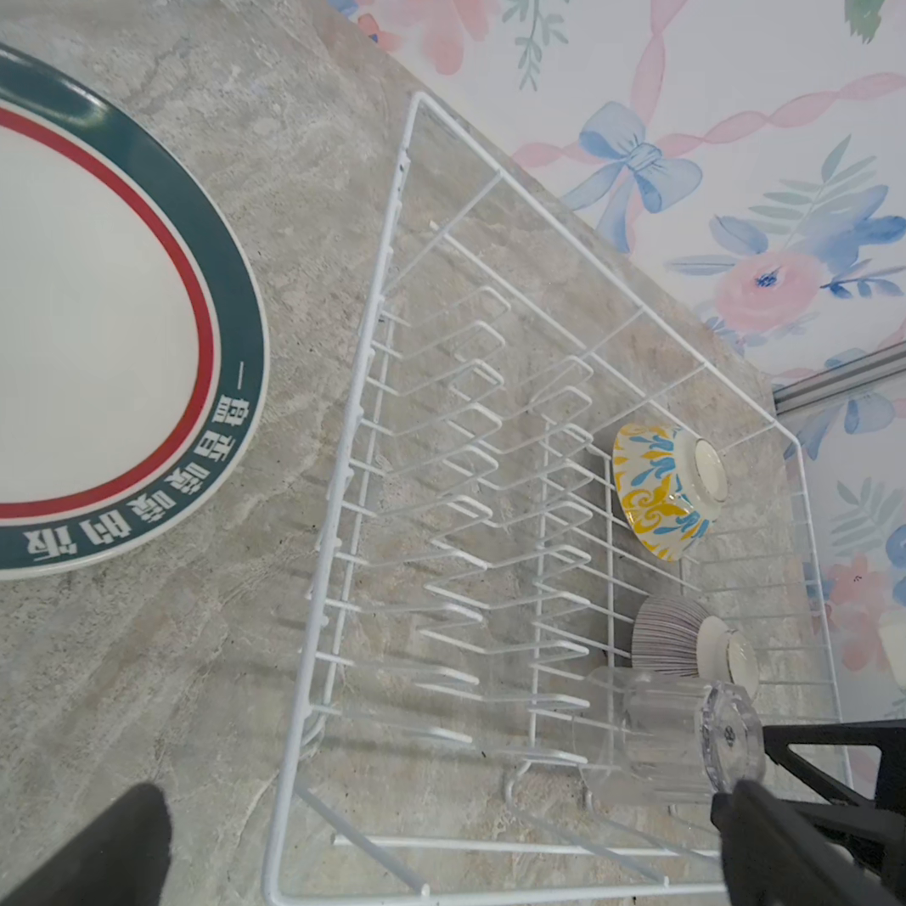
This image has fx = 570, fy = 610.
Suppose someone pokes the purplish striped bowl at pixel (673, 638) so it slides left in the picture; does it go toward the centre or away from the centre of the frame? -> toward the centre
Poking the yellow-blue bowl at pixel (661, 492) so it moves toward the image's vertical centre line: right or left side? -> right
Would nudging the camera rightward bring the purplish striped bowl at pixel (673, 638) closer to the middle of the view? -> yes
